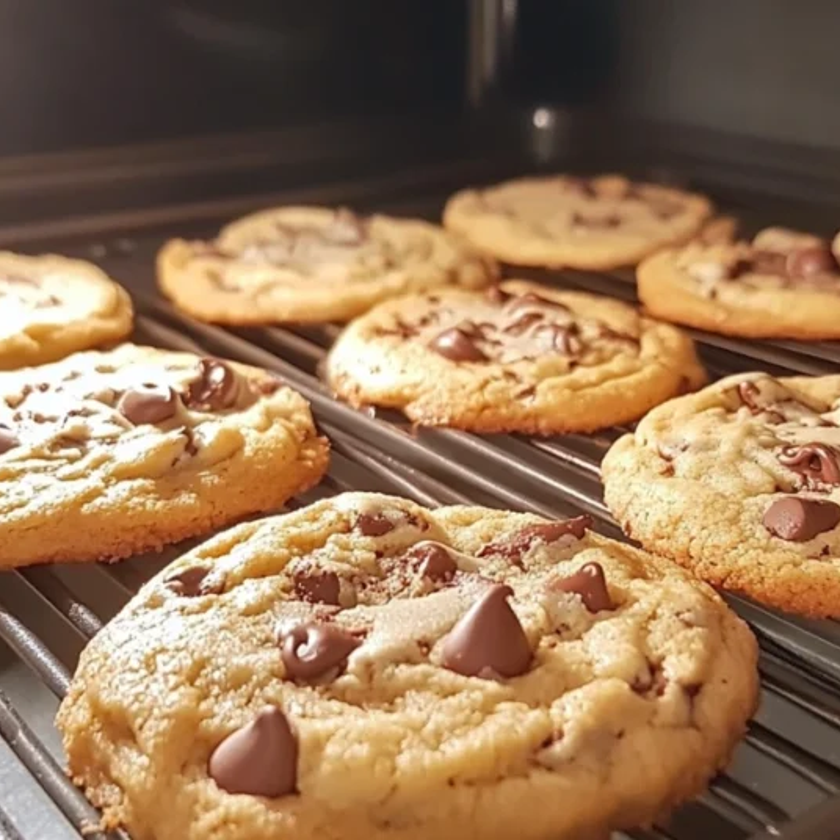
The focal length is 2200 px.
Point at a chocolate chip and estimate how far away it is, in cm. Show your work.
Position in the image: (536, 536)
Edge pixels: (481, 553), (591, 521)
Apparent size = √((591 - 481)² + (553 - 521)²) = 115 px
Actual size ≈ 1.6 cm
Distance from the camera = focal length × actual size / apparent size = 2200 × 1.6 / 115 = 30.6 cm
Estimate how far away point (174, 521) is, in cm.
34.7
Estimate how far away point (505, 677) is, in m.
0.285
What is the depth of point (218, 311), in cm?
44.2
